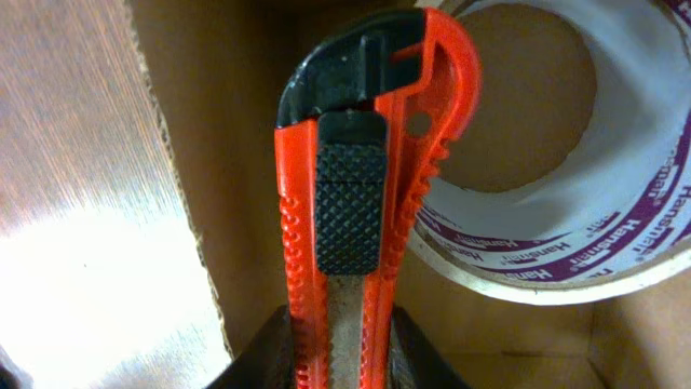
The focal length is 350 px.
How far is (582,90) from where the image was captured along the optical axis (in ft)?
0.45

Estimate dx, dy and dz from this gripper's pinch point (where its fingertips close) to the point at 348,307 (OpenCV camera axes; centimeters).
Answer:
(0.2, -0.9, -1.4)

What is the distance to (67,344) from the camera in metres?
0.26

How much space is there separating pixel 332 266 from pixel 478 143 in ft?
0.35

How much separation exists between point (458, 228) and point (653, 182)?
0.06m

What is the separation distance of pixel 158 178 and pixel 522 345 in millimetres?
219

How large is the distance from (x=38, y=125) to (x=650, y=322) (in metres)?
0.30

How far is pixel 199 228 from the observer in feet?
0.25

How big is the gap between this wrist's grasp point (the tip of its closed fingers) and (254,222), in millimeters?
37

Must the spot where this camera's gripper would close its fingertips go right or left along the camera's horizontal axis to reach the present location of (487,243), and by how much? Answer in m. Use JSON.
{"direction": "right", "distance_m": 0.048}

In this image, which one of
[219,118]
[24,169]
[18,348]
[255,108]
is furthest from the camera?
[18,348]

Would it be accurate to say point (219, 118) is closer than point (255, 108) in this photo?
Yes

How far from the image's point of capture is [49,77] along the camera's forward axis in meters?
0.18

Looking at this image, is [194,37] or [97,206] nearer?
[194,37]

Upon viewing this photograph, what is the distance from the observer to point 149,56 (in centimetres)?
6.4

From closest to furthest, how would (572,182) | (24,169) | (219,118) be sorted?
1. (219,118)
2. (572,182)
3. (24,169)

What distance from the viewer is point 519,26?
0.441 feet

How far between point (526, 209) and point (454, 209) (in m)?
0.03

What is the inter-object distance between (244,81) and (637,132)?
0.13 m

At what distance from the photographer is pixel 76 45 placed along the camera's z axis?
6.74 inches

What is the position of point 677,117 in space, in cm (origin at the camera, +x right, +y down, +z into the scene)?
(9.5, -2.2, 9.9)

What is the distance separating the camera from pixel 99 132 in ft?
0.61

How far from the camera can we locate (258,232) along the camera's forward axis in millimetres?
103

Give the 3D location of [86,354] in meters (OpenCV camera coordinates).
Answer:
(-0.189, 0.120, 0.257)

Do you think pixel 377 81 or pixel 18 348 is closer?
pixel 377 81

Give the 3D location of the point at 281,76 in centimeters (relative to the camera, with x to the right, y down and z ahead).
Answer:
(-2.3, -4.4, 13.2)

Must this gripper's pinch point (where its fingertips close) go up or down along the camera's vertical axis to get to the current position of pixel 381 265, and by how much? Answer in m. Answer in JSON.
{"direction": "up", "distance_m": 0.019}
